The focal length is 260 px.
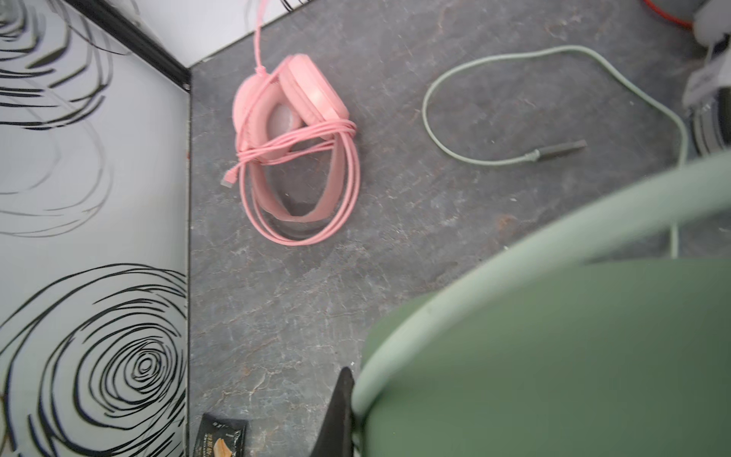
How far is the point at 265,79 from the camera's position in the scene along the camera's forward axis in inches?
12.56

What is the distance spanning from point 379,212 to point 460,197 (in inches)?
4.02

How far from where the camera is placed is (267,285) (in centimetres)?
37.6

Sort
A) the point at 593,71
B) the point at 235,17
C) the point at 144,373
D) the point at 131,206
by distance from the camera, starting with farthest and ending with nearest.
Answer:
the point at 235,17 > the point at 131,206 > the point at 144,373 > the point at 593,71

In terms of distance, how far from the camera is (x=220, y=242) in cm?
41.8

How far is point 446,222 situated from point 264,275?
10.53 inches

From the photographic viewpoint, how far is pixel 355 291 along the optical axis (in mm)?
332

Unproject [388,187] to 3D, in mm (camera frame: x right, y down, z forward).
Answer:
(35, -56, 344)

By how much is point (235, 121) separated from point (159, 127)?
11.80 inches

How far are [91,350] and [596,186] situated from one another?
651mm

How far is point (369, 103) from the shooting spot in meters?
0.377

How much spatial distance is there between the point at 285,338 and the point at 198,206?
27.4 centimetres

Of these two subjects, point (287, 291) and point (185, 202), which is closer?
point (287, 291)

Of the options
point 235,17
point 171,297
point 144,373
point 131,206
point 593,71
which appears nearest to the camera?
point 593,71

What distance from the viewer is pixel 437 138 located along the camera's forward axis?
1.098ft

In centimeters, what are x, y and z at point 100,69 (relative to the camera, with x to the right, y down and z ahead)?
(-44.0, -25.6, 42.9)

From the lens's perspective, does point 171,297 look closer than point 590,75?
No

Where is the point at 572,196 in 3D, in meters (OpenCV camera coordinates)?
(0.226, -0.036, 0.275)

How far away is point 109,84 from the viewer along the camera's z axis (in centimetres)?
43.6

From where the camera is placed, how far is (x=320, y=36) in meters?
0.432

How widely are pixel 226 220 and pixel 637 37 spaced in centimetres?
57.8

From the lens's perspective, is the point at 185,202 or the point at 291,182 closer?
the point at 291,182

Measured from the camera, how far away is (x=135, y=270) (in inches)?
16.32
